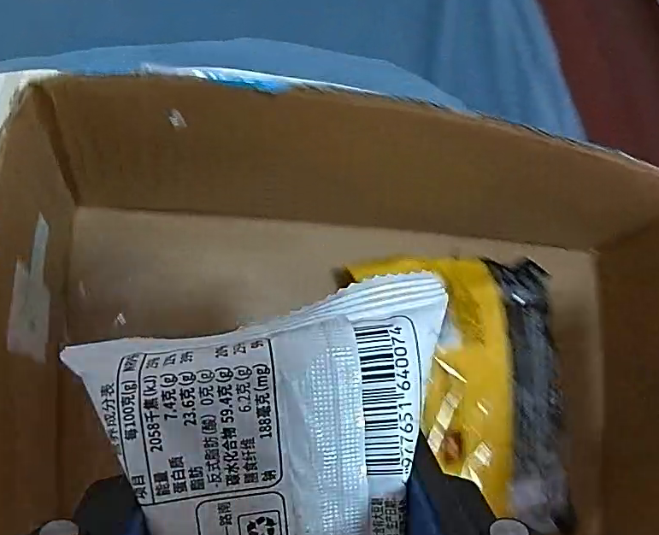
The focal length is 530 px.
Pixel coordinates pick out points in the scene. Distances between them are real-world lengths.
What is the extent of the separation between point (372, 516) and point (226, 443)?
33 mm

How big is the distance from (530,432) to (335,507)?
0.175m

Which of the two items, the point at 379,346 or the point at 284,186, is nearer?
the point at 379,346

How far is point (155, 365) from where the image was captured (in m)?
0.095

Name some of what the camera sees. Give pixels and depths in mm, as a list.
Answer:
- open cardboard box [362, 167]: 219 mm
- silver snack packet [277, 467]: 94 mm

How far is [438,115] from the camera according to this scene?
0.609 feet

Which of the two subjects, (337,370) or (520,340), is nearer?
(337,370)

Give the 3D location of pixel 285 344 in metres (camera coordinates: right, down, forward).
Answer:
(-0.008, 0.014, 0.098)

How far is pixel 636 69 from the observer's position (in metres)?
1.661

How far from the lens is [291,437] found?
0.311 ft

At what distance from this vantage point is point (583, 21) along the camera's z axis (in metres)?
1.644

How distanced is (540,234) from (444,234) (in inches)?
2.38

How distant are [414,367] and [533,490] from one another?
0.181 metres

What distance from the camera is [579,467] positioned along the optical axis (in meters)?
0.279

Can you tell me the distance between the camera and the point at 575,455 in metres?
0.280

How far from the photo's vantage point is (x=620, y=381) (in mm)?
286

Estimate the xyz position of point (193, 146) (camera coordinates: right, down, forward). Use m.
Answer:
(-0.052, -0.047, 0.196)

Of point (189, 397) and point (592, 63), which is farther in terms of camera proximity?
point (592, 63)
